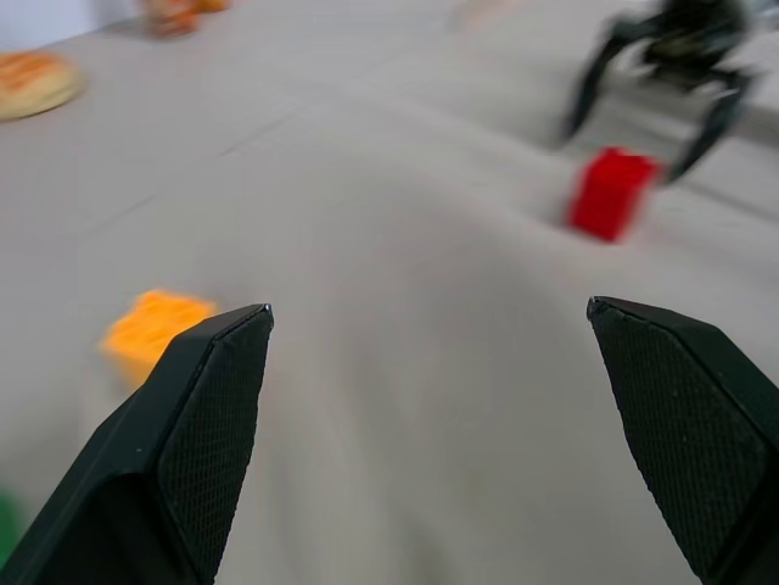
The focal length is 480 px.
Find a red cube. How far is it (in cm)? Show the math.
Pixel: (617, 177)
Opposite edges: (589, 233), (630, 153)
Span in the image = √((630 - 589)² + (233 - 153)²) = 90 px
Real span ≈ 4.8 cm
Distance from the camera = focal length · real span / span in the image = 480 · 4.8 / 90 = 25.6 cm
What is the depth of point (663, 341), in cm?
7.5
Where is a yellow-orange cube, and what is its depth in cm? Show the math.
Pixel: (136, 340)
Opposite edges: (116, 364), (185, 296)
Span in the image = √((185 - 116)² + (364 - 296)²) = 97 px
Real span ≈ 3.8 cm
Distance from the camera = focal length · real span / span in the image = 480 · 3.8 / 97 = 18.8 cm
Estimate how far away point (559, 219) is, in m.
0.297
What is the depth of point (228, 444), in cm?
7.4
